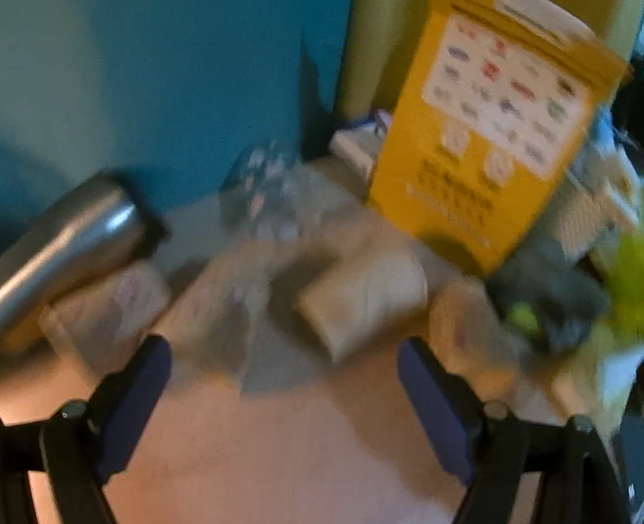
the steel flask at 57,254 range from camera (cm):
18
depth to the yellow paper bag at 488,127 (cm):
23
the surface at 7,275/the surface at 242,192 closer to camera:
surface at 7,275
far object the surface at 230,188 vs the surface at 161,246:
surface at 230,188
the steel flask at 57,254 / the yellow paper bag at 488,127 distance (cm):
33
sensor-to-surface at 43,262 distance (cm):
18
